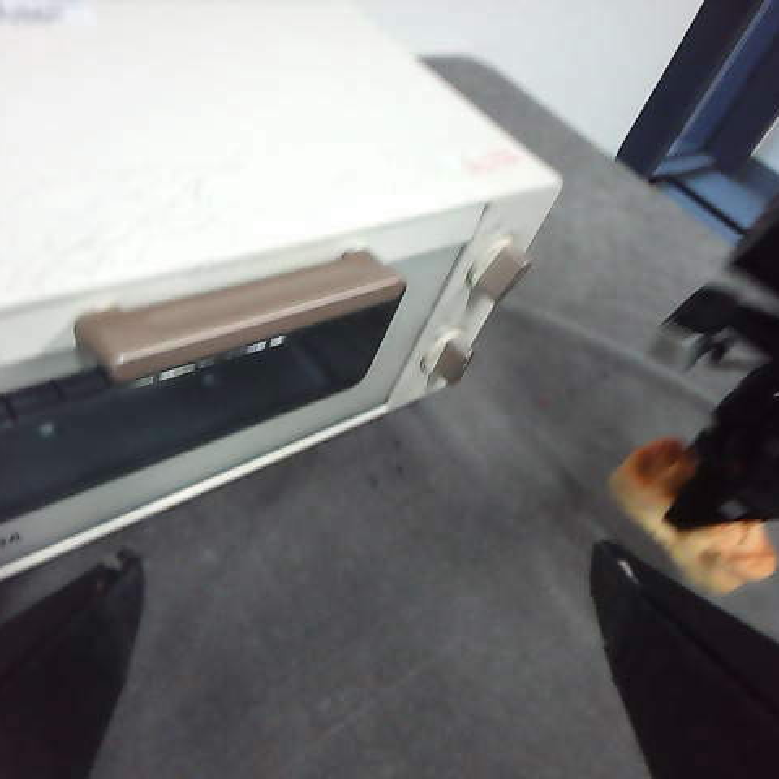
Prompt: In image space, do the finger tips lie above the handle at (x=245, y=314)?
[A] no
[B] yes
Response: A

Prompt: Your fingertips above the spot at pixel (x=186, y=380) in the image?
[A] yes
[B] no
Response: B

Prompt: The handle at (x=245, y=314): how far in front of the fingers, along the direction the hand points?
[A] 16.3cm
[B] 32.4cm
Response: A

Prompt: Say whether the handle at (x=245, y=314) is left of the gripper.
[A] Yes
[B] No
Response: A

